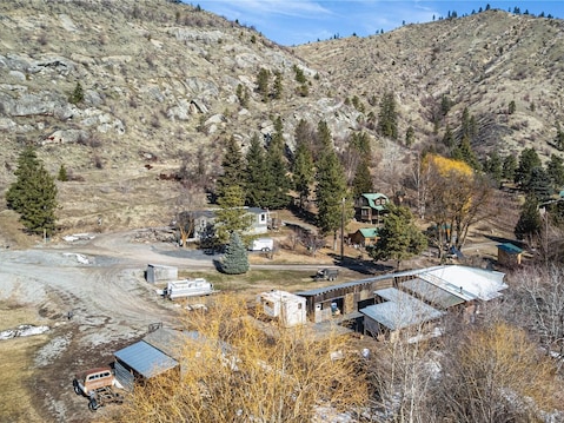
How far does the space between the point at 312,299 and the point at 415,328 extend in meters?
9.30

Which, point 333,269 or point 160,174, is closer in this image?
point 333,269

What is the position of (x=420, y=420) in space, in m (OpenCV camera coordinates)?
(6.04, 9.05, 17.62)

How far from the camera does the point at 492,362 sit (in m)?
19.0

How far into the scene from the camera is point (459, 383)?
2072cm

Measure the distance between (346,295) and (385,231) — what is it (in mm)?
14989

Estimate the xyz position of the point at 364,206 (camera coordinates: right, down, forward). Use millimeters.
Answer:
(15833, -897, 78604)

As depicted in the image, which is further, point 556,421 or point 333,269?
point 333,269

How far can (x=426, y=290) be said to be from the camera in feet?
118

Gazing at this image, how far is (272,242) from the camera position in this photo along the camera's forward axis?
60.9m

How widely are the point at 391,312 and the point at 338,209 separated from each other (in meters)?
32.6

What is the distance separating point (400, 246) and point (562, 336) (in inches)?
877

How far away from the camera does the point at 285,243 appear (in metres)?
63.5

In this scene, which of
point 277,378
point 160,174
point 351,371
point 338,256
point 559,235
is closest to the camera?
point 277,378

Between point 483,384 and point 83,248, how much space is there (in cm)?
4979

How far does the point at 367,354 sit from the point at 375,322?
3.66 meters

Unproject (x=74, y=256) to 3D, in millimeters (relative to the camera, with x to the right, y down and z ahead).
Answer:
(-23693, 5154, 50201)

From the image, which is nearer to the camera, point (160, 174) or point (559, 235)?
point (559, 235)

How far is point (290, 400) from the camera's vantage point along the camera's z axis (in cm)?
1600

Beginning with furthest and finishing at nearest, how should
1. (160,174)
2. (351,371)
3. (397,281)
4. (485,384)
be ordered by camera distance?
(160,174), (397,281), (351,371), (485,384)

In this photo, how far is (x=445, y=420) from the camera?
2025 cm

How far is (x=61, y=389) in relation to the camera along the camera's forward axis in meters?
25.0

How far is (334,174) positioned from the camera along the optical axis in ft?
218
